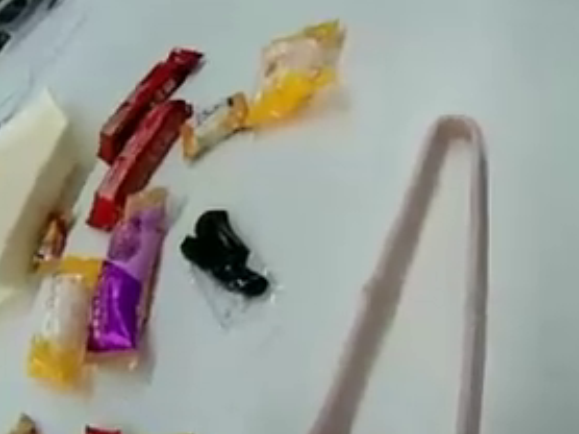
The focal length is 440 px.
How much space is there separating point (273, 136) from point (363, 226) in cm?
7.6

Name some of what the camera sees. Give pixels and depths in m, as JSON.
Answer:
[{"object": "purple packet", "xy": [123, 301], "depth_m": 0.186}, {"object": "yellow-orange packet", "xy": [286, 71], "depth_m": 0.216}, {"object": "yellow snack bag", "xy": [57, 324], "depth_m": 0.194}, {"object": "white table", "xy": [569, 28], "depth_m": 0.182}, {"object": "small black packet", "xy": [225, 253], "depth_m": 0.182}]

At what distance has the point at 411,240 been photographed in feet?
0.517

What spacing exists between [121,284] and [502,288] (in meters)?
0.159

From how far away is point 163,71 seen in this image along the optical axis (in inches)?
11.47

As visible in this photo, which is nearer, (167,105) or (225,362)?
(225,362)

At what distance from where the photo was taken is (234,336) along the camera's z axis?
0.555ft

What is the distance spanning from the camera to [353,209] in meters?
0.176

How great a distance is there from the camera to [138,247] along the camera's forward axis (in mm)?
201

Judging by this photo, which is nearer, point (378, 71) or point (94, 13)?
point (378, 71)

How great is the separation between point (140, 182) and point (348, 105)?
0.409 feet

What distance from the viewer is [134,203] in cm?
21.8

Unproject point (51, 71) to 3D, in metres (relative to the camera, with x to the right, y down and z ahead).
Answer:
(-0.316, -0.178, 0.481)

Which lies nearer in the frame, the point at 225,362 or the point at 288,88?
the point at 225,362

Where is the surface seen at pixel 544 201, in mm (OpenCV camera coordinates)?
(93, -6, 142)

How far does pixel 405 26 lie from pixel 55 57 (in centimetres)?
49.6

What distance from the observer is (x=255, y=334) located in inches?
6.51

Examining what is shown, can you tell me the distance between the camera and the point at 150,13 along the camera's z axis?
1.369ft
